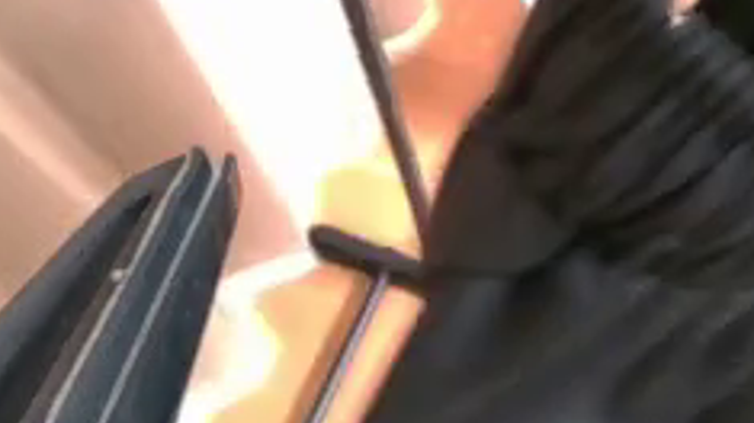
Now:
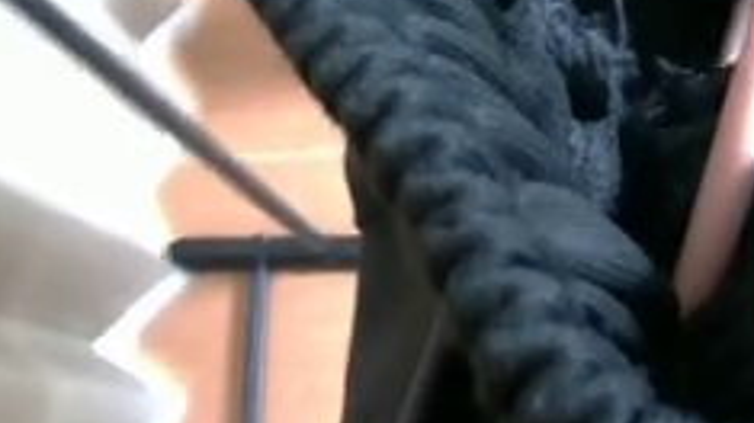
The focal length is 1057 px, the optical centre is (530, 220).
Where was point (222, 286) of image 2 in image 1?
[344, 281]
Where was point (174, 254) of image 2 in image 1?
[314, 237]
